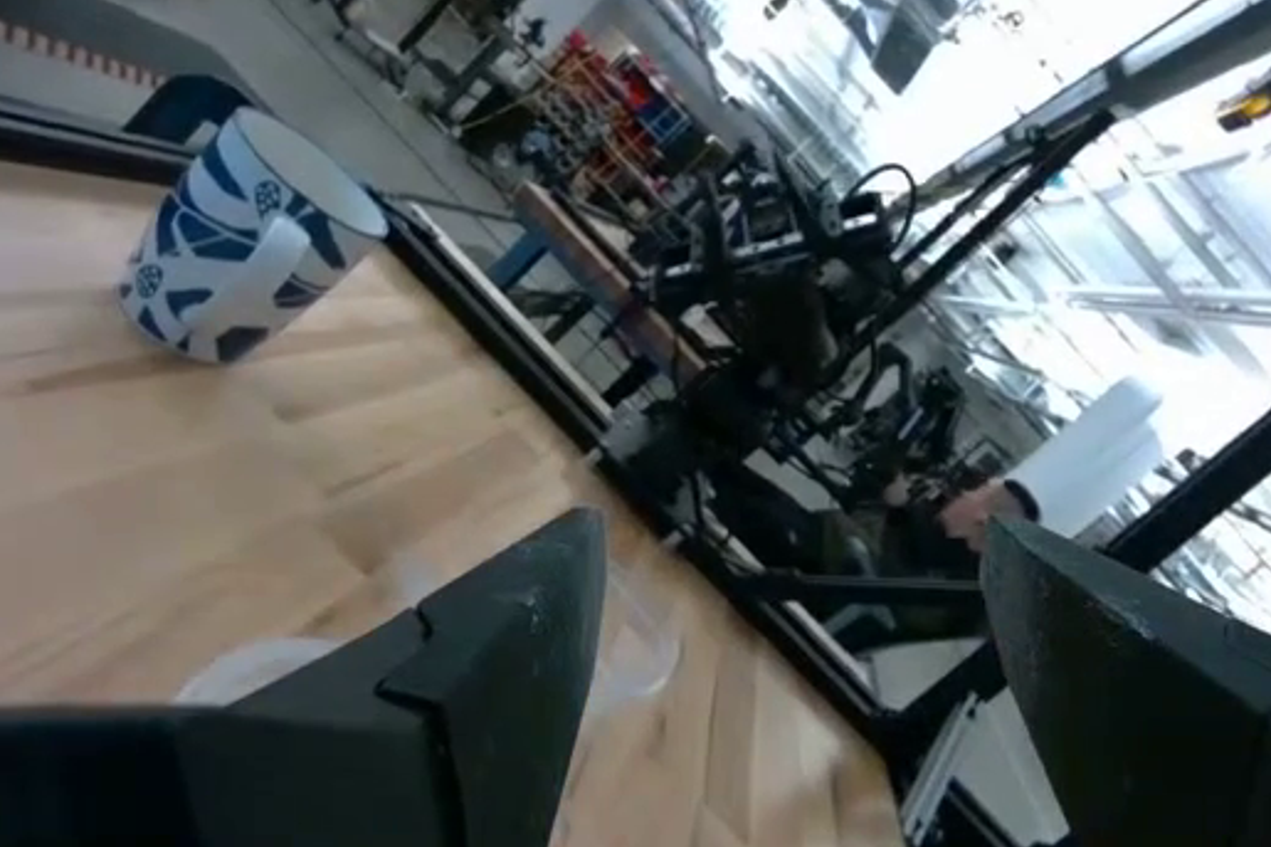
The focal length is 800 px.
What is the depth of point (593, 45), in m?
4.82
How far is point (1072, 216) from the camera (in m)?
4.68
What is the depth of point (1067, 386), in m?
4.71
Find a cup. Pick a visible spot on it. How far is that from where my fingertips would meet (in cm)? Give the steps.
Where the fingertips would meet: at (808, 556), depth ~ 11.0 cm
Cup: at (270, 223), depth ~ 37.2 cm
Forward = object depth - fingertip depth = 37.2 - 11.0 = 26.2 cm
Right of the fingertips ~ -22.8 cm
Down from the fingertips ~ -11.0 cm
Total distance = sqrt(forward**2 + right**2 + down**2) = sqrt(26.2**2 + (-22.8)**2 + (-11.0)**2) = 36.4 cm
